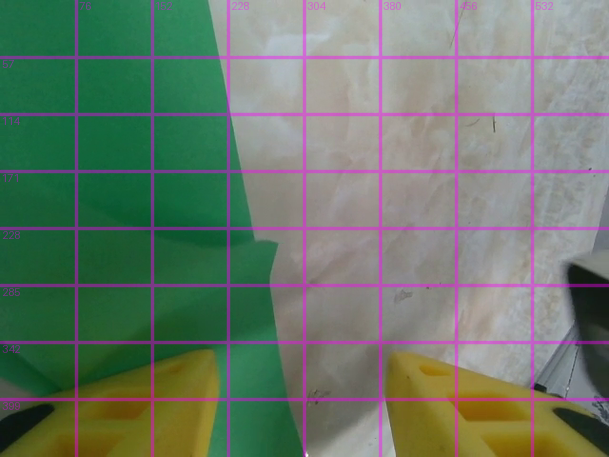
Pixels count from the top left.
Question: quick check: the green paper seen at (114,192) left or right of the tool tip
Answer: left

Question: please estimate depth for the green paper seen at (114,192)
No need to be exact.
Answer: 69 mm

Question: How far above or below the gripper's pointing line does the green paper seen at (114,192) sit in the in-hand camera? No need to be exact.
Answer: up: 48 mm

